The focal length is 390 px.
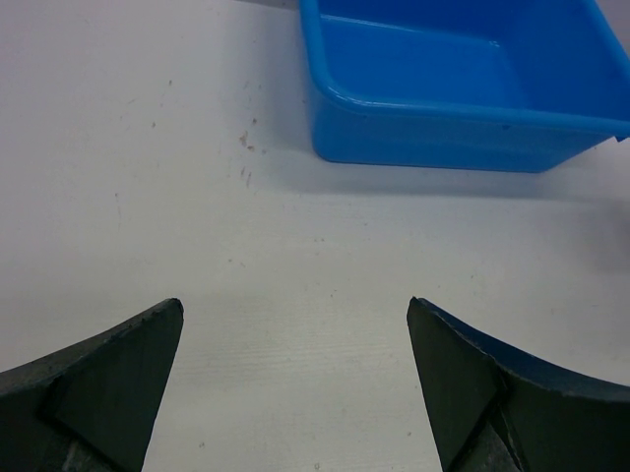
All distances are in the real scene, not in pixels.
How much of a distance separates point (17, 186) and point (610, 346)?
2.053 ft

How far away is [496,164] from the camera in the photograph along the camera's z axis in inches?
18.38

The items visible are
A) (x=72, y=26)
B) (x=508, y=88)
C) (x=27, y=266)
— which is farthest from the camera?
(x=508, y=88)

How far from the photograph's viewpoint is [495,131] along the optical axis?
382 mm

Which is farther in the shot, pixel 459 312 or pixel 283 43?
pixel 283 43

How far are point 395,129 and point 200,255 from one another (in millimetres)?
220

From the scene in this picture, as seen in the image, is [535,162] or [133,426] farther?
[535,162]

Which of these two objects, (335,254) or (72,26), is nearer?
(335,254)

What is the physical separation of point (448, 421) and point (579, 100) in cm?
52.7

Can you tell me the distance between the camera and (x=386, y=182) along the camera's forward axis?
441mm

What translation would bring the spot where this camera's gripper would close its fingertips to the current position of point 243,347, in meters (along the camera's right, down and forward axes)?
(-0.059, 0.069, 0.182)

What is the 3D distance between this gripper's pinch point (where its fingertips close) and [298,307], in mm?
213

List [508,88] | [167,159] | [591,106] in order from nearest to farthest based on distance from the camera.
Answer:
[167,159] → [591,106] → [508,88]

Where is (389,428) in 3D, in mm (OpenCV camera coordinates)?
(59, 165, 332)

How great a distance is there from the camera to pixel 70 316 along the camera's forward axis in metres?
0.308

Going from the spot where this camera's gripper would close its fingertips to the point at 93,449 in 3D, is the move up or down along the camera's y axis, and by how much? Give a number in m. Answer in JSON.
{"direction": "down", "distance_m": 0.024}

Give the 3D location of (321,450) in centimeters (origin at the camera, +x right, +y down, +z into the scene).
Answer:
(0.0, 17.4, 31.2)

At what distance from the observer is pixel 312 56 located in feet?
1.064

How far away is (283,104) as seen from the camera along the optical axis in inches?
17.80

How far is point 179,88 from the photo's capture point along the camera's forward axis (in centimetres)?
42.6

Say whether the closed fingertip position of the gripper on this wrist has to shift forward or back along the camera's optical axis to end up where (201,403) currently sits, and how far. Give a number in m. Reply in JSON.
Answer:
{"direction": "forward", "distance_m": 0.157}

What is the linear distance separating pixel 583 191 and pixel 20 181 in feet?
2.147

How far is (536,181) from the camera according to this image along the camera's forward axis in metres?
0.504

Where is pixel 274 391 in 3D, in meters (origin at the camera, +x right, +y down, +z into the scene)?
(-0.040, 0.129, 0.322)

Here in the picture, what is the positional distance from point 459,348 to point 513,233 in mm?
408

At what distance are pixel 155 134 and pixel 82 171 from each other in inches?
3.10

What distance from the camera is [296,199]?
40.4 centimetres
